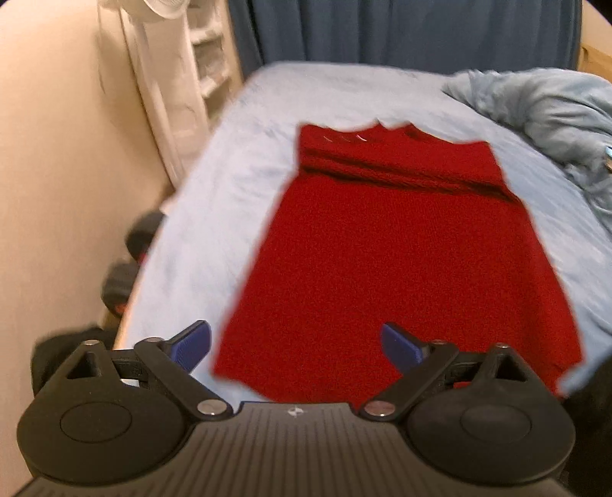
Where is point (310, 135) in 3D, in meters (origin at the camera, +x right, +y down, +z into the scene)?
(0.023, -0.249, 0.553)

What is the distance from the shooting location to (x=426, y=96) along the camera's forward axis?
898 millimetres

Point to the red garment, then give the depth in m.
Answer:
(398, 275), 0.342 m

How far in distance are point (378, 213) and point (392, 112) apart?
51.9cm

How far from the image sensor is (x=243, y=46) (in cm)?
115.7

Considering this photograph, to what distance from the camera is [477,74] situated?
80.7cm

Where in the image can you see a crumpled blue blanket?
[550, 122]

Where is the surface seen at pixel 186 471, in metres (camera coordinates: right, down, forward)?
(-0.021, 0.040, 0.038)

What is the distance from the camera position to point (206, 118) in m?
1.02

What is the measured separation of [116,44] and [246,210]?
931mm

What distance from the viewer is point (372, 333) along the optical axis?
292mm

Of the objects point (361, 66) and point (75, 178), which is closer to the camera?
point (75, 178)

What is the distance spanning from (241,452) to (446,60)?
169.3cm

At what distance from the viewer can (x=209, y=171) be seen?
1.779 ft

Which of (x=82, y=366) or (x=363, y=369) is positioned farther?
(x=363, y=369)

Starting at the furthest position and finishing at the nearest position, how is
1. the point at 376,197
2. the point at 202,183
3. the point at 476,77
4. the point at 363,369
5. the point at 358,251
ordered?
the point at 476,77
the point at 202,183
the point at 376,197
the point at 358,251
the point at 363,369

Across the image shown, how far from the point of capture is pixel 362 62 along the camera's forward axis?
1.22m

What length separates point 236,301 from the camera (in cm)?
31.1

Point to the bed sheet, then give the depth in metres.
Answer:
[214,214], 0.449 metres

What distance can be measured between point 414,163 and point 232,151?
0.39 meters
